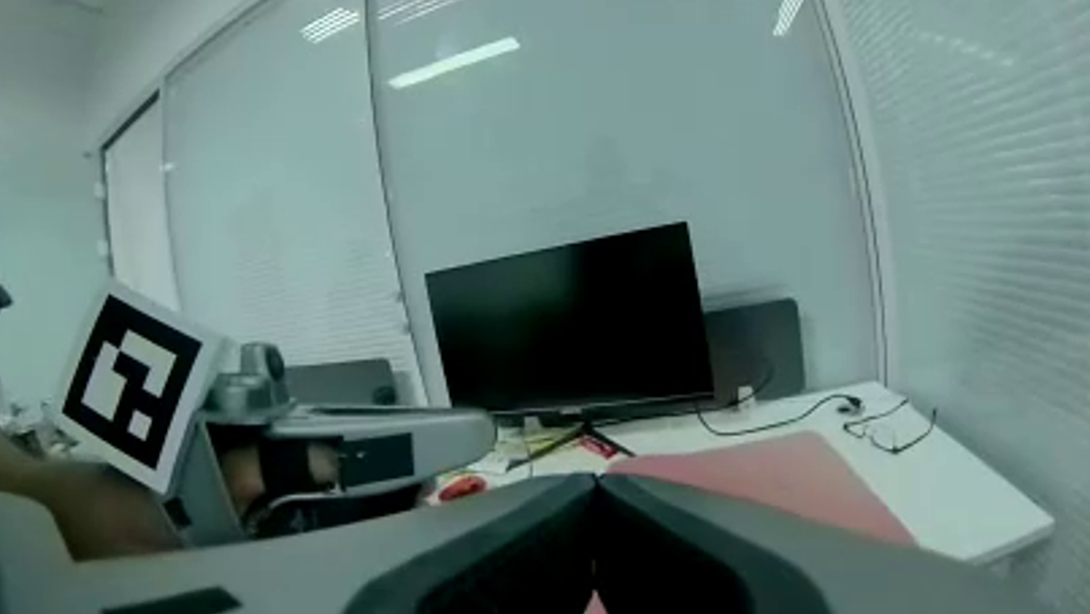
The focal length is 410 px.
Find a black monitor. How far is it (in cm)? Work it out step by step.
Location: (588, 325)
Opposite edges: (555, 247), (585, 415)
Apparent size = √((585 - 555)² + (415 - 247)²) = 171 px
Real size ≈ 37.0 cm
Distance = focal length · real size / apparent size = 410 · 37.0 / 171 = 88.7 cm
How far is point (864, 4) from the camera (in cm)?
67.2
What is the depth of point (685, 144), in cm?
94.4
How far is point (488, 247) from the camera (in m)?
1.064
